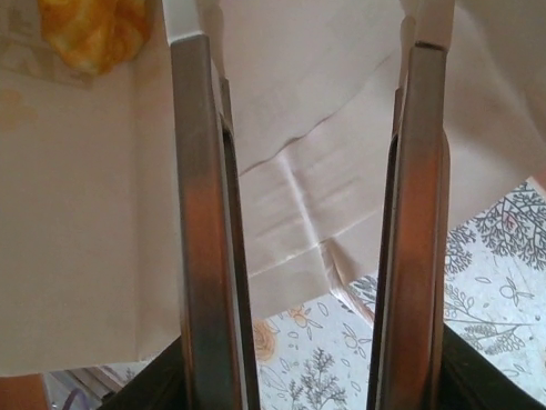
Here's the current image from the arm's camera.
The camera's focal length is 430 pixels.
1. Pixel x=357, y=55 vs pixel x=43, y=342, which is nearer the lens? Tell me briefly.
Pixel x=43, y=342, I think.
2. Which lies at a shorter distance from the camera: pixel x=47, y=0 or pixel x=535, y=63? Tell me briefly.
It's pixel x=535, y=63.
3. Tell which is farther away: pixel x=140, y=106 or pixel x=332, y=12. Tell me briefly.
Pixel x=140, y=106 is farther.
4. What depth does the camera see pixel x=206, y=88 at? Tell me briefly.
Maybe 88 mm.
